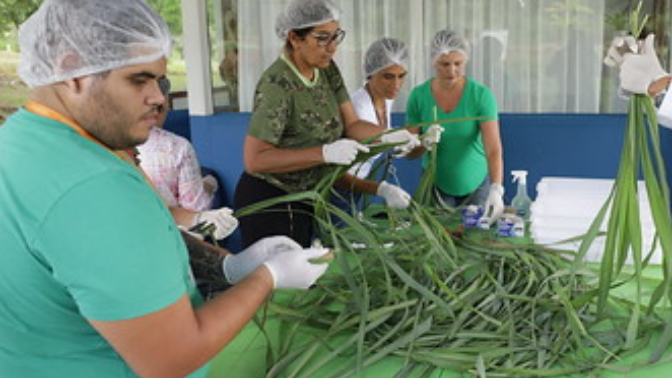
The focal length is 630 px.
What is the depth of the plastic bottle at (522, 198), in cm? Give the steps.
Edge pixels: (523, 170), (523, 219)
Actual span ~ 19.0 cm
Span in pixels = 219 - 170 = 49 px
Distance = focal length * actual span / span in pixels = 630 * 19.0 / 49 = 244.3 cm
